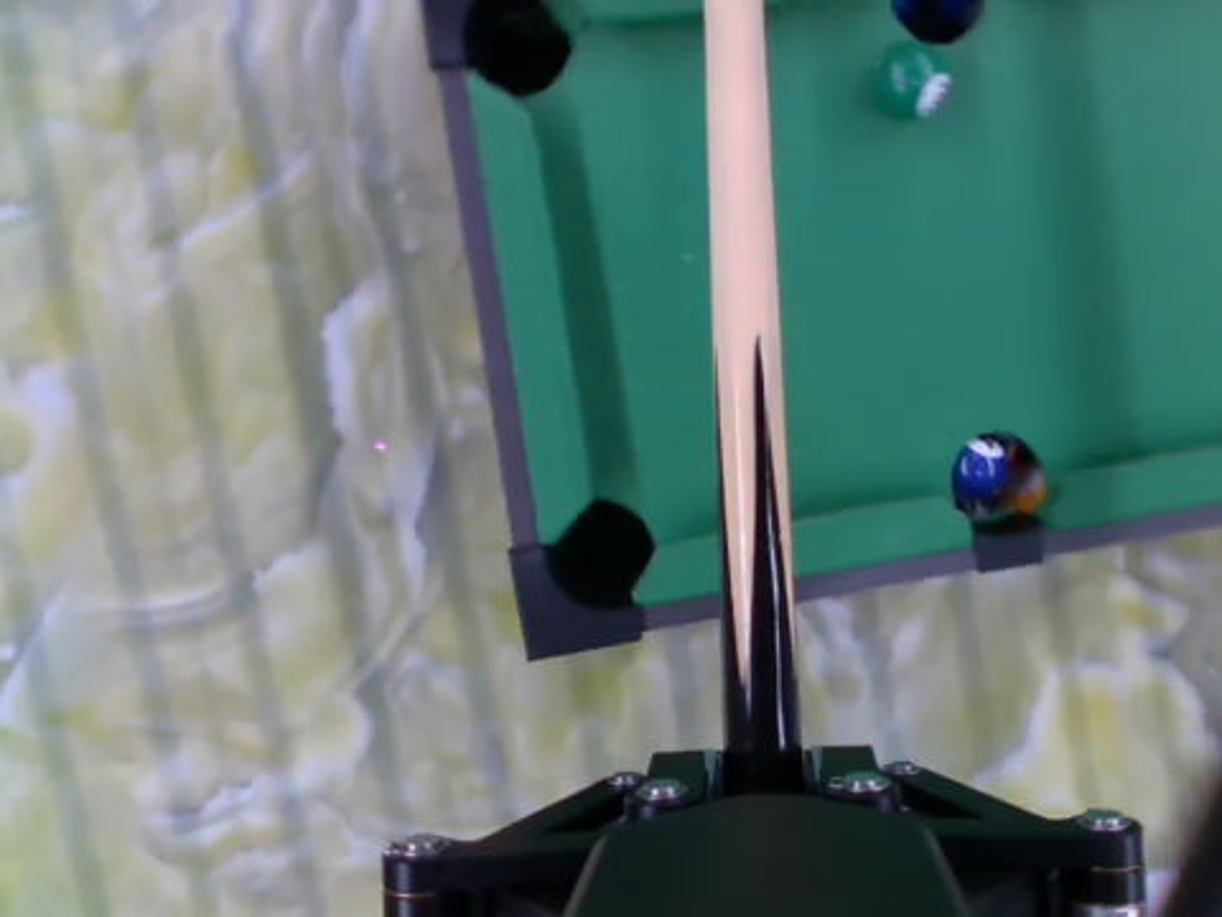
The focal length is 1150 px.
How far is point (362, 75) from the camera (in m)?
0.44
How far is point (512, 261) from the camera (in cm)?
37.5
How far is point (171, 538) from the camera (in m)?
0.44
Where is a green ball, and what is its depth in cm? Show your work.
Position in the image: (910, 77)
Edge pixels: (879, 65), (942, 97)
Apparent size = √((942 - 879)² + (97 - 65)²) = 71 px
True size ≈ 2.4 cm
Distance = focal length × true size / apparent size = 1150 × 2.4 / 71 = 38.9 cm
